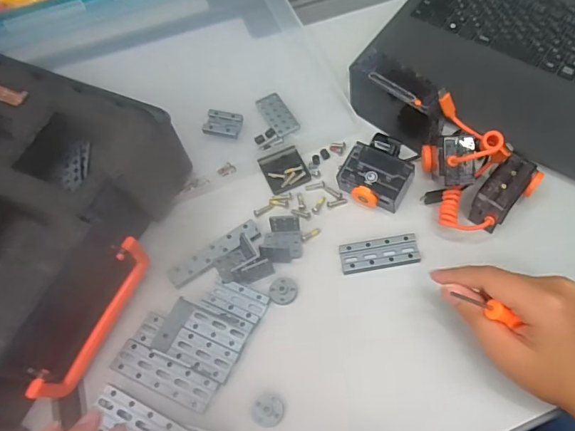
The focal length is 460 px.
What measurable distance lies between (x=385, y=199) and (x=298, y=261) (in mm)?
88

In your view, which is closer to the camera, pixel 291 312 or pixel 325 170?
pixel 291 312

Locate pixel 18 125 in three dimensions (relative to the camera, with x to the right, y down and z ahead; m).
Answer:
(-0.199, -0.067, 0.381)

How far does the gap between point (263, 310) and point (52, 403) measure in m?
0.163

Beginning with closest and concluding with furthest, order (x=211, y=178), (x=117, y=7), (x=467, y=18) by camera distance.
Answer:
(x=211, y=178) → (x=467, y=18) → (x=117, y=7)

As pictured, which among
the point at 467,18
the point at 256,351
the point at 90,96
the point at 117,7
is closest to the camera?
the point at 256,351

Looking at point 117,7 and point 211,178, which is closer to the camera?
point 211,178

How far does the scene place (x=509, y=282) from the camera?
0.271 meters

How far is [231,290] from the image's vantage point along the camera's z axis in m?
0.369

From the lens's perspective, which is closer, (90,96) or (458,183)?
(458,183)

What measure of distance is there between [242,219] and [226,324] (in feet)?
0.306

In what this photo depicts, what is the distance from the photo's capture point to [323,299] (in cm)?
35.7

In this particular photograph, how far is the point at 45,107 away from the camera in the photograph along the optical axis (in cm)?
38.5

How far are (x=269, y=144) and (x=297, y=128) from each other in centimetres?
3.3

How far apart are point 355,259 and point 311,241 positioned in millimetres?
42

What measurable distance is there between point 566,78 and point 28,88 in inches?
18.65

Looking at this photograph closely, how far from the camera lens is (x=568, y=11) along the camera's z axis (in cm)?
45.6

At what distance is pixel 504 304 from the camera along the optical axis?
0.885 ft

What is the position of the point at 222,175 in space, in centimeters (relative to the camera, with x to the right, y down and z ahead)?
(-5.5, -3.5, 42.6)

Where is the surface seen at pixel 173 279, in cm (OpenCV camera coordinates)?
(-8.9, 5.2, 38.2)

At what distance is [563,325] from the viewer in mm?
248

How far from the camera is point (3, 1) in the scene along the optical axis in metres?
0.534

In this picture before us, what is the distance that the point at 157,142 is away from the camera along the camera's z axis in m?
0.374
